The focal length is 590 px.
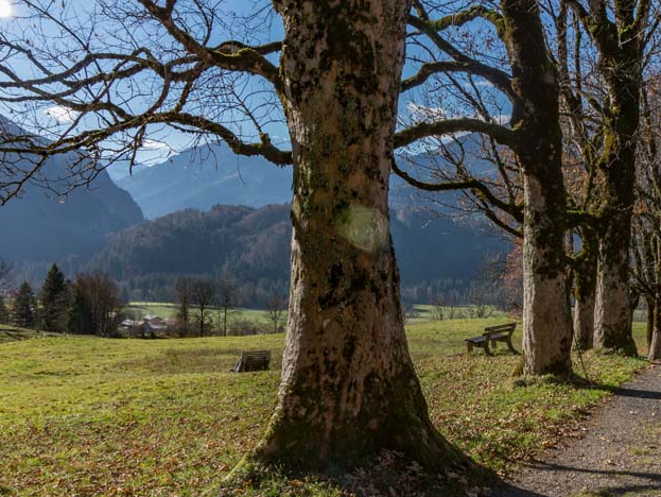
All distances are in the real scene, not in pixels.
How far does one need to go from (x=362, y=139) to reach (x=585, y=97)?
1094 cm

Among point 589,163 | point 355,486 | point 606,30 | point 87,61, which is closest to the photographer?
point 355,486

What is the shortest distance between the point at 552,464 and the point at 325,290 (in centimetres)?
356

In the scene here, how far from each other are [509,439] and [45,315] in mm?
82544

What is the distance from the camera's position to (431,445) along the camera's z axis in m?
6.19

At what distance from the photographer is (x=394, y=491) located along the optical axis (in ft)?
18.3

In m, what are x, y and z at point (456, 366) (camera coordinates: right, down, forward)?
(3.95, 3.69, 17.78)

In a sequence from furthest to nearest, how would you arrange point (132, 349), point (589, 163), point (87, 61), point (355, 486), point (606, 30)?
point (132, 349) → point (589, 163) → point (606, 30) → point (87, 61) → point (355, 486)

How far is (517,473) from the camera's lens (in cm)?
646

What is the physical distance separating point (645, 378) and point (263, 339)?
3900 centimetres

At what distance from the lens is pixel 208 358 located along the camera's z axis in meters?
35.6

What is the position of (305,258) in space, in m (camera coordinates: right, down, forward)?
(-0.24, 0.11, 6.13)

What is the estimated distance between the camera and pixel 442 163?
15.6 m

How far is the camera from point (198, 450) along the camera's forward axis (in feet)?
31.0

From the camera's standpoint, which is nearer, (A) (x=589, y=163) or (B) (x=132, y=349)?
(A) (x=589, y=163)

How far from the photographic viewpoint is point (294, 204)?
619cm

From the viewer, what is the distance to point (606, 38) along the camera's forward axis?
13.7m

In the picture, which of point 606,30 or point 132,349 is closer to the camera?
point 606,30

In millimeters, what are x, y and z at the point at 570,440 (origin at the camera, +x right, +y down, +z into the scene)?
(3312, 2650, 7639)

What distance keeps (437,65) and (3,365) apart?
3114cm

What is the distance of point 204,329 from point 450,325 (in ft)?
131

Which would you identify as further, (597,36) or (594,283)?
(594,283)

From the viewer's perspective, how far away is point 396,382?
6.22 m
